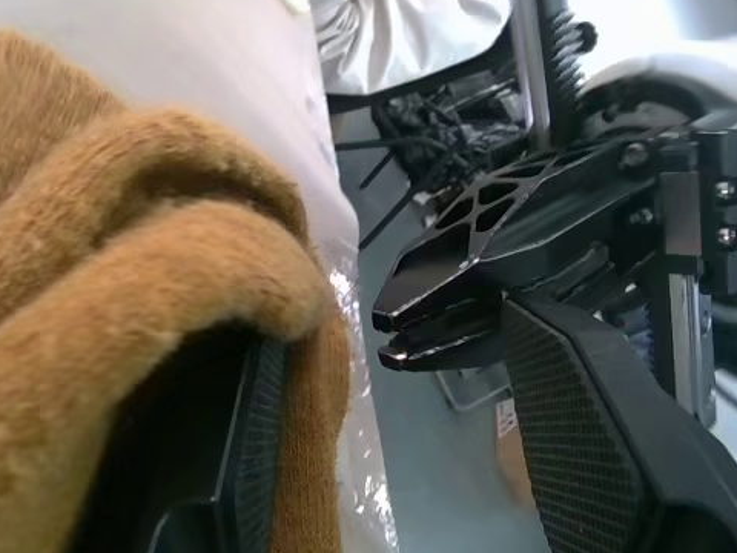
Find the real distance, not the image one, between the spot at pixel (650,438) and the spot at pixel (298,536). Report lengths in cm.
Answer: 4.8 cm
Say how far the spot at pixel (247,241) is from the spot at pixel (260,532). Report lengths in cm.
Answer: 3.9 cm
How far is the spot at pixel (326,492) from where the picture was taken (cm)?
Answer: 8.9 cm
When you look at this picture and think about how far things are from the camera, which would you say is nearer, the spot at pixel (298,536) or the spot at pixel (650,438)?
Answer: the spot at pixel (650,438)
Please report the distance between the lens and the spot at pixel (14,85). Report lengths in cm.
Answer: 6.8 cm
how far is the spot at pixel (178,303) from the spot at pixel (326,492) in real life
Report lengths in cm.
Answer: 4.5 cm
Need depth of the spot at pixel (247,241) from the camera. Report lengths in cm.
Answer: 6.6 cm
